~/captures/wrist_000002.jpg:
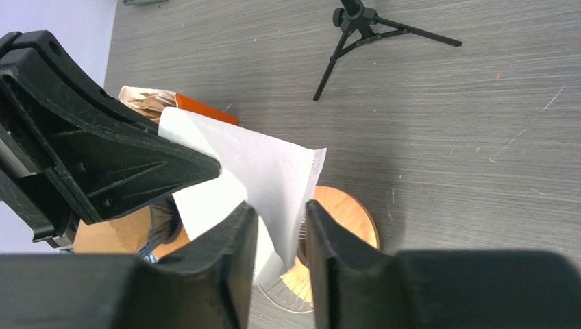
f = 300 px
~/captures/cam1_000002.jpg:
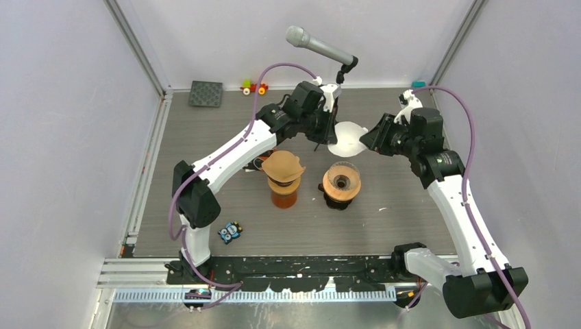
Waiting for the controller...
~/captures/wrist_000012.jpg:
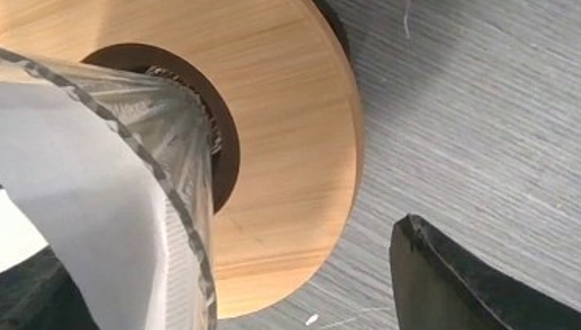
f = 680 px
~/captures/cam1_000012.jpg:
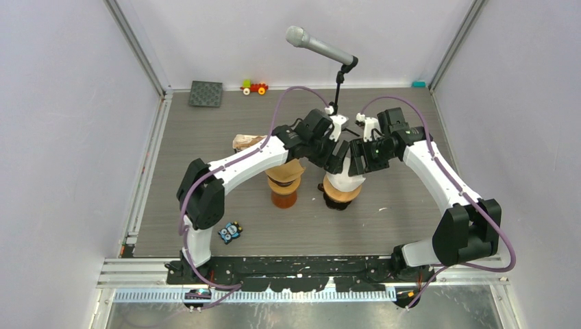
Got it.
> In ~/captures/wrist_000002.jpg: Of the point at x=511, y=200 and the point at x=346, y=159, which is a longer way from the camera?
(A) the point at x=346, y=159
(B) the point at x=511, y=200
A
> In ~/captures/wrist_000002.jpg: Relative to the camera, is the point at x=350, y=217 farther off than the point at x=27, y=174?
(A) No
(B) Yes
B
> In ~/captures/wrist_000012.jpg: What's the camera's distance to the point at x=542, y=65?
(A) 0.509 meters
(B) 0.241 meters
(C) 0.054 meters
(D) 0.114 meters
B
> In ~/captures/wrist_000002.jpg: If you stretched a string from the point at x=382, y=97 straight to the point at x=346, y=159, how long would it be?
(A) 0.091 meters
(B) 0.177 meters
A
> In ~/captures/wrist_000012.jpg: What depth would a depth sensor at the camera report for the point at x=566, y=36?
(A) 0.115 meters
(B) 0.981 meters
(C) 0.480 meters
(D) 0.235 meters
D
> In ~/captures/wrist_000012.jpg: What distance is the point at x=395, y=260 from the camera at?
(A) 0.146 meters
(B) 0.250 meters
A
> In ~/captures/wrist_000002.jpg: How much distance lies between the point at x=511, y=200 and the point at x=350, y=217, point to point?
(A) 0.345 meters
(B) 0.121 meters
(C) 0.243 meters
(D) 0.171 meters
D
